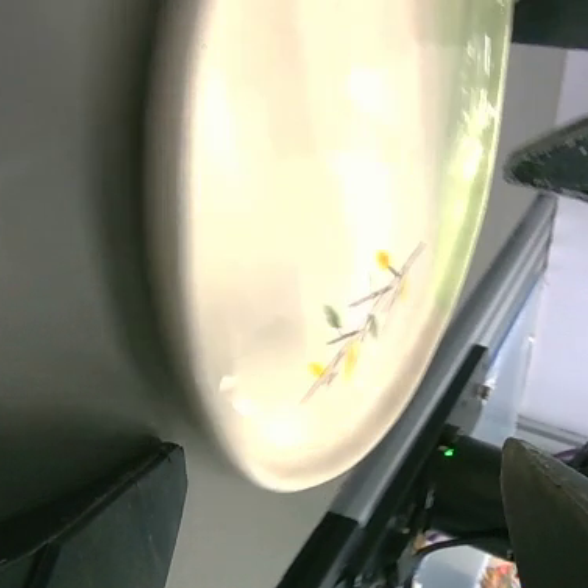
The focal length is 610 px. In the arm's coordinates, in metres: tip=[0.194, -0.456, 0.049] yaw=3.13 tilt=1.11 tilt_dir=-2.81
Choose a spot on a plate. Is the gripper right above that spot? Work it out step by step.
Plate: at (297, 234)
Where the gripper would land: (236, 419)
Offset right in the picture ≈ 0.036 m
Offset up in the picture ≈ 0.039 m
Picture right, in the arm's axes = (cos(yaw), sin(yaw)) = (cos(3.13), sin(3.13)) = (-1.000, 0.012)
Picture up, in the arm's axes = (-sin(yaw), cos(yaw)) = (-0.012, -1.000)
Move = offset right × picture right + offset up × picture up = 0.036 × (-1.000, 0.012) + 0.039 × (-0.012, -1.000) = (-0.036, -0.039) m
Goal = tip + move = (0.194, -0.456) + (-0.036, -0.039) = (0.158, -0.495) m
Length of the move = √((-0.036)² + (-0.039)²) = 0.053 m
Lined up (within 0.02 m)? 0.053 ≥ 0.02, so no
